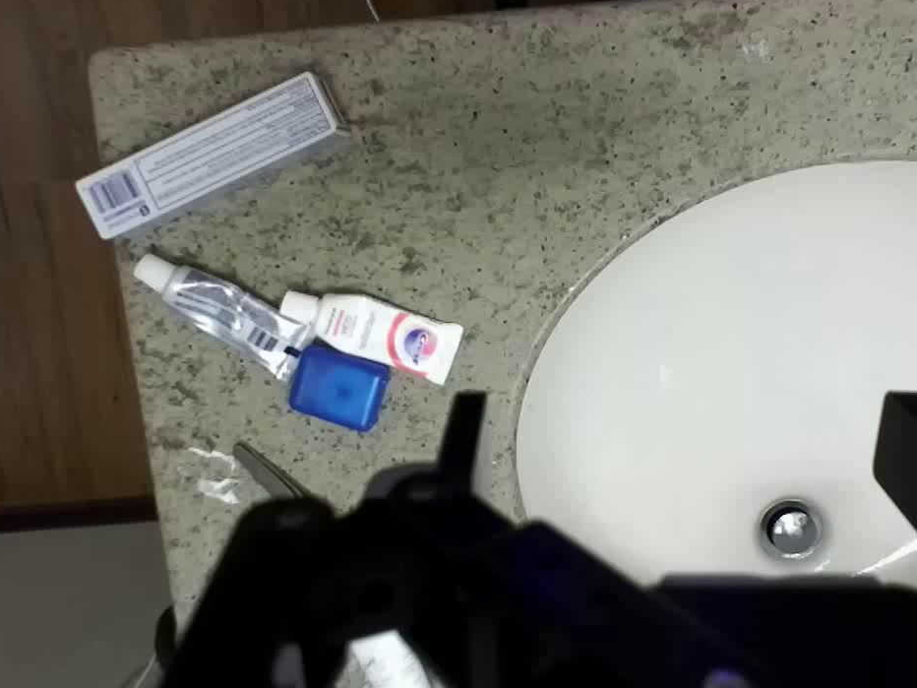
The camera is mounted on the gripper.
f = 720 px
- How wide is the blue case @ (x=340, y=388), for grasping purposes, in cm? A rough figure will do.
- 5 centimetres
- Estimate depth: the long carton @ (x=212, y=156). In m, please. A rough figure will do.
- 0.39 metres
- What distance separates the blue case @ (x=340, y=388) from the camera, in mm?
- 415 millimetres
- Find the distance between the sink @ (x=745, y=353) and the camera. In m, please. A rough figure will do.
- 0.44 metres
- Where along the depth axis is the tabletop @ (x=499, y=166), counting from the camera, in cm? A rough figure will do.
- 41 centimetres
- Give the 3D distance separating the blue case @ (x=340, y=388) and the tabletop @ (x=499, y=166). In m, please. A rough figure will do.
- 0.16 metres
